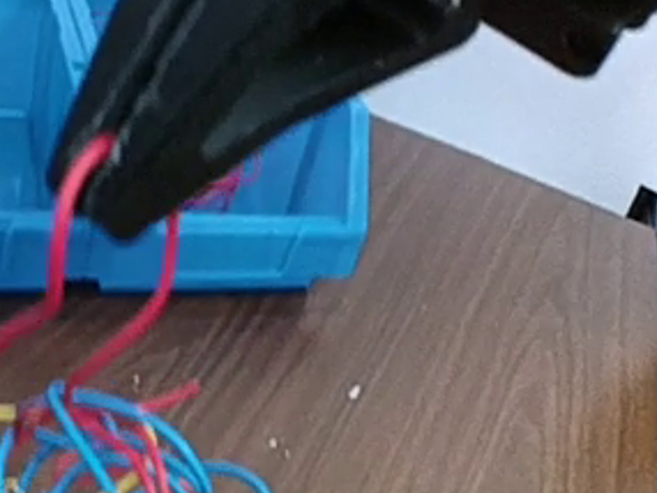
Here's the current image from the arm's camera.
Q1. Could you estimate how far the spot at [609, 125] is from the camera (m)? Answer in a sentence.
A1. The spot at [609, 125] lies at roughly 0.708 m from the camera.

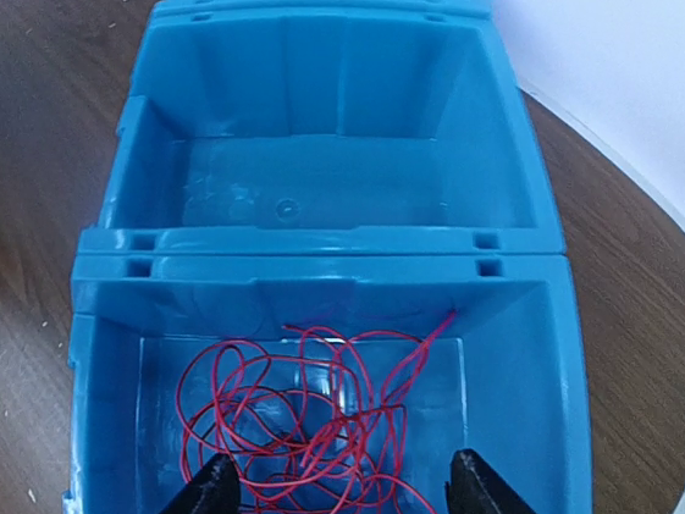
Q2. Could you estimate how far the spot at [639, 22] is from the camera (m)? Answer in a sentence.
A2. The spot at [639, 22] lies at roughly 0.236 m from the camera.

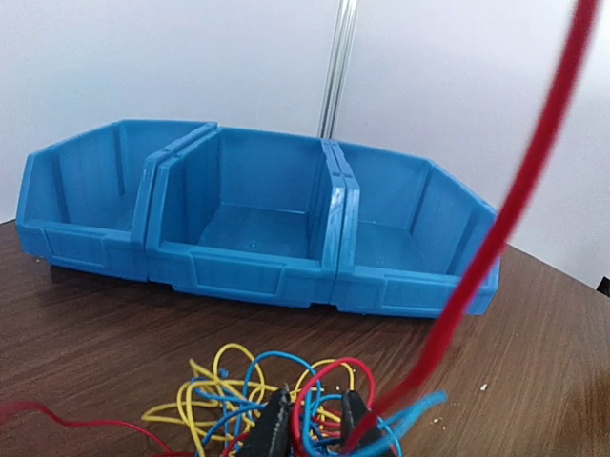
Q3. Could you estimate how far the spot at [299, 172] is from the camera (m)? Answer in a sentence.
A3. The spot at [299, 172] lies at roughly 0.434 m from the camera.

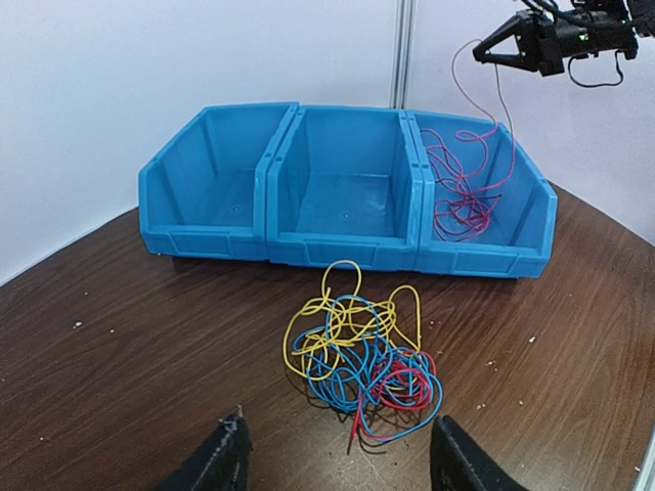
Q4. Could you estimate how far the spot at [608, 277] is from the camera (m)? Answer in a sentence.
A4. The spot at [608, 277] lies at roughly 0.378 m from the camera.

